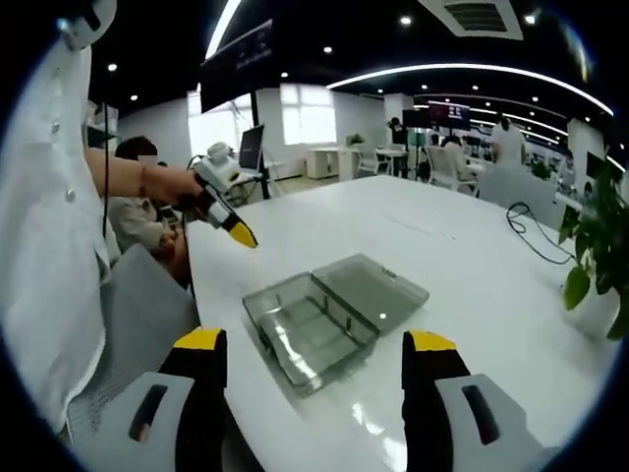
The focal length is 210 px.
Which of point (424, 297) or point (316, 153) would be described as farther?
point (316, 153)

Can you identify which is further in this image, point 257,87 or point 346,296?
point 257,87

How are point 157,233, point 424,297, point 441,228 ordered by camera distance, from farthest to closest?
point 157,233, point 441,228, point 424,297

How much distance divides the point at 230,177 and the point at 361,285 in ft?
0.952

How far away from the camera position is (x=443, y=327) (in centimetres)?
24.4

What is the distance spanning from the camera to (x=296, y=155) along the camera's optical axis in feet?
16.209

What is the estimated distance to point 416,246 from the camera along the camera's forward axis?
1.496 ft

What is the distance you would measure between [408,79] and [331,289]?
5.751 metres

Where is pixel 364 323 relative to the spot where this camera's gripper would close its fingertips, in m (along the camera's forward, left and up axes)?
(0.110, -0.055, -0.039)

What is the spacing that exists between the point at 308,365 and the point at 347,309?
0.295 ft

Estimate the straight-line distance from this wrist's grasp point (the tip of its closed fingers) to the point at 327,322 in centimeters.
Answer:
17.2

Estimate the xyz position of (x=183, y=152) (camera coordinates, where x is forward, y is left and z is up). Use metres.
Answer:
(3.598, 2.895, 1.922)

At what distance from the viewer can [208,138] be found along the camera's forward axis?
3776mm

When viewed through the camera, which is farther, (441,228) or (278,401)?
(441,228)

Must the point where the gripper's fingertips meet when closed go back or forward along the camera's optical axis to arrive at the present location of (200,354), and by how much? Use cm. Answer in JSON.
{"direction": "back", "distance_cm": 2.1}

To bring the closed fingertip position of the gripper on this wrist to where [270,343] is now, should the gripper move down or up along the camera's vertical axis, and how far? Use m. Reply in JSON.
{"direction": "down", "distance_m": 0.054}

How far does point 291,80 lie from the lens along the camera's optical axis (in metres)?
4.130

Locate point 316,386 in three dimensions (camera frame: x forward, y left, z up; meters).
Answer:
(0.187, -0.002, -0.160)

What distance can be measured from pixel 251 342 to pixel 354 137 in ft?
14.501

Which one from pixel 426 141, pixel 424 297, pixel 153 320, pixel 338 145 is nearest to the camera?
pixel 153 320

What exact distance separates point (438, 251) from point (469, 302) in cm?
17.5

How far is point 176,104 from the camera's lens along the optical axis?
122.30 inches

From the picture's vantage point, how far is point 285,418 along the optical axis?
16.0 cm

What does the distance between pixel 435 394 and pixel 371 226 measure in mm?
529

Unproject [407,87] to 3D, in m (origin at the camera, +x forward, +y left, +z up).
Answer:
(4.073, -2.478, 4.143)

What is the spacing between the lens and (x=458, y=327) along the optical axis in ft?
0.775

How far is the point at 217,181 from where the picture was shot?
315 mm
